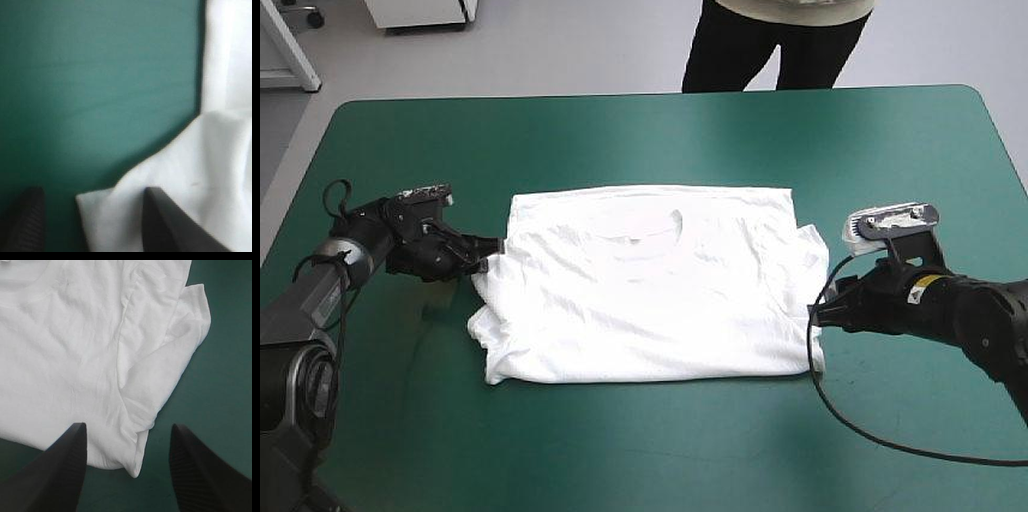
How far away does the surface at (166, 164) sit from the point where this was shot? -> Somewhere near 13.1 centimeters.
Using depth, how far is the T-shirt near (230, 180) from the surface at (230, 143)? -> approx 1.5 centimeters
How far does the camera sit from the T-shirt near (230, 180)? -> 13.9 centimeters or so.
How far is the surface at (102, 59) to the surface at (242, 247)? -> Around 9.4 centimeters.
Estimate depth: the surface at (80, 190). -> Depth: 12.6 centimeters.
